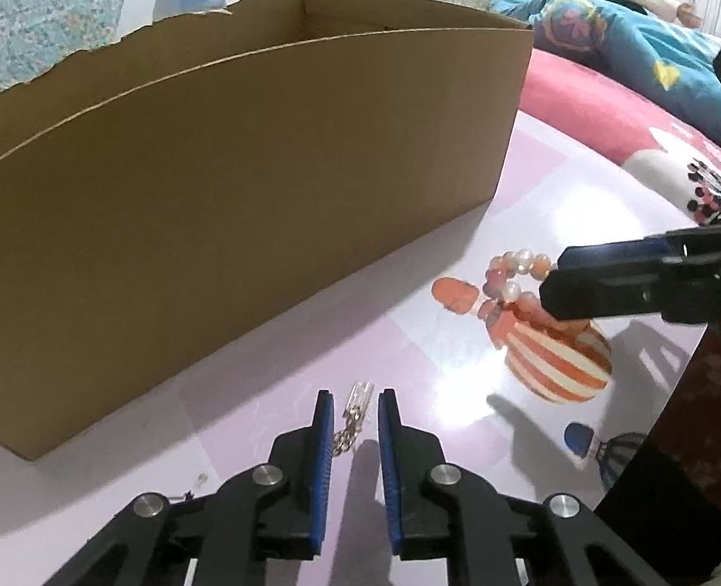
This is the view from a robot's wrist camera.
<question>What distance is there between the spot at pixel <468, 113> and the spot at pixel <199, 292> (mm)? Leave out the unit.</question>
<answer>136</answer>
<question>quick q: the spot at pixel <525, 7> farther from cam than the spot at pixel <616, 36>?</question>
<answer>Yes</answer>
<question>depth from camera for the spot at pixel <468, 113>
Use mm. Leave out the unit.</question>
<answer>158</answer>
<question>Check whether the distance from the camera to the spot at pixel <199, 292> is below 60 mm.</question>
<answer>No</answer>
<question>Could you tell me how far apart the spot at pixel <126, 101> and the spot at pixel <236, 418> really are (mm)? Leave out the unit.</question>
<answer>114</answer>
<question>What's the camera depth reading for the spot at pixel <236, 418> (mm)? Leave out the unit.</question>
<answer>135</answer>
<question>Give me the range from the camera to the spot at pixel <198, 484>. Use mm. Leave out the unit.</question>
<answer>117</answer>
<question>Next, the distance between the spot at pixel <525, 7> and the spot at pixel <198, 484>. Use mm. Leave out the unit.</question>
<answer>862</answer>
